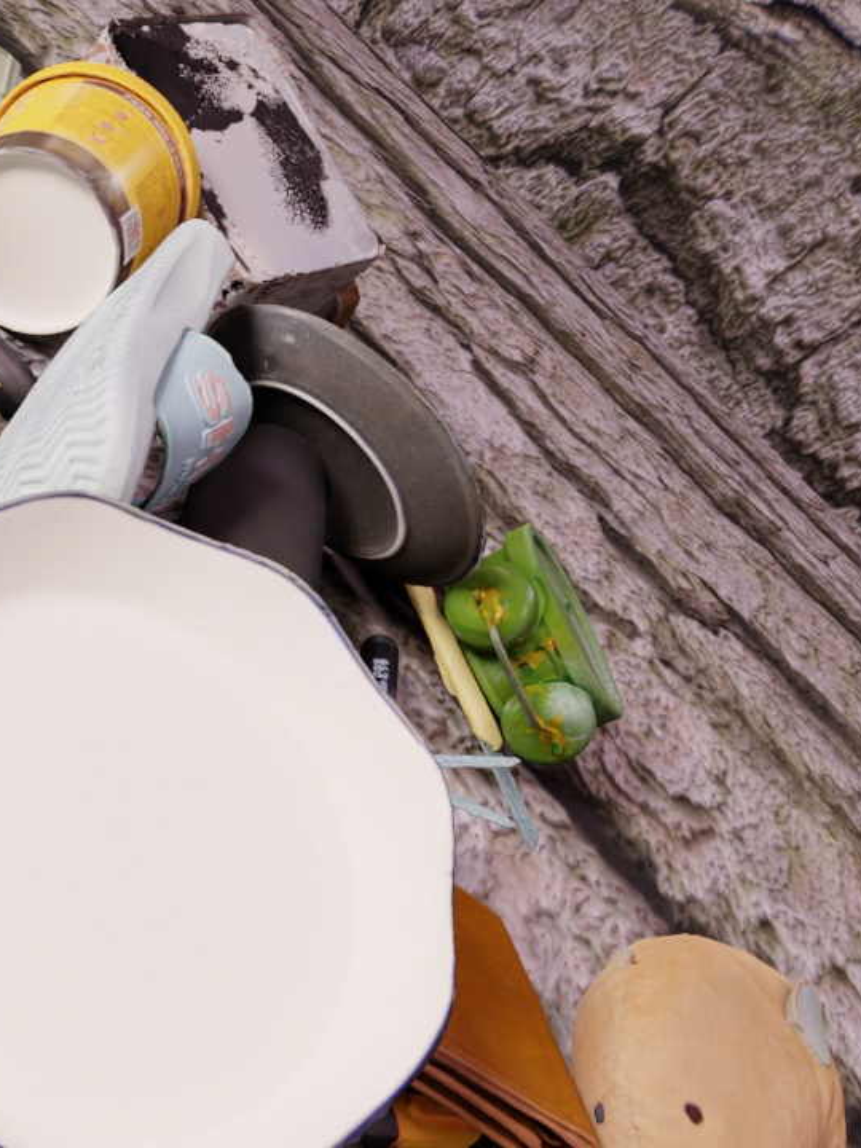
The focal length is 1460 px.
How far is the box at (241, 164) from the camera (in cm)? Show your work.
Edges: (164, 16), (325, 317)
Real size ≈ 21.2 cm
Size in the image = sqrt((325 - 164)^2 + (317 - 16)^2) = 341 px
Depth = focal length * real size / size in the image = 1460 * 21.2 / 341 = 90.8 cm
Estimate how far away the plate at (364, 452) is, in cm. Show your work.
Edges: (274, 304), (440, 586)
Real size ≈ 16.3 cm
Size in the image = sqrt((440 - 274)^2 + (586 - 304)^2) = 327 px
Depth = focal length * real size / size in the image = 1460 * 16.3 / 327 = 72.8 cm
